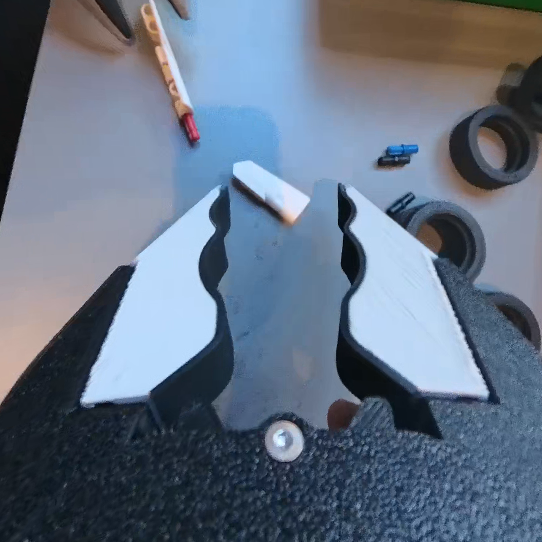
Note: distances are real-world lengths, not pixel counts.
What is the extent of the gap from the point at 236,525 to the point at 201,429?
0.051 feet

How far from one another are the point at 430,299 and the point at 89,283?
0.14 meters

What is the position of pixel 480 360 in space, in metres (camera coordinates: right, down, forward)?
(0.042, 0.017, 0.070)

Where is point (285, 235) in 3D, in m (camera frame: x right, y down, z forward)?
(0.008, -0.019, 0.164)

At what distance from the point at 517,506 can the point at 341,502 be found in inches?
0.92

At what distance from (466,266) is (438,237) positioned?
0.080 feet

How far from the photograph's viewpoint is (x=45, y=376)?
7.0cm

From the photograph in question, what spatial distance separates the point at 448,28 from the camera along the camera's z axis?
0.17 metres

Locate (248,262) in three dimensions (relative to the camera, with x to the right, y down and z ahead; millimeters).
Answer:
(-10, -6, 162)

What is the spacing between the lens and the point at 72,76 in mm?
150

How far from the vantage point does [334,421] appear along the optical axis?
16.8 cm

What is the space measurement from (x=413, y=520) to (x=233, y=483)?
0.079 ft

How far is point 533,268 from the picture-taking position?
0.591ft

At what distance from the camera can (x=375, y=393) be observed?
0.07m

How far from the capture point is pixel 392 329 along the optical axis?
7.6 centimetres

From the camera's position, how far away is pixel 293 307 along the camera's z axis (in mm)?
165

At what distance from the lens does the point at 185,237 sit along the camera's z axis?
104mm
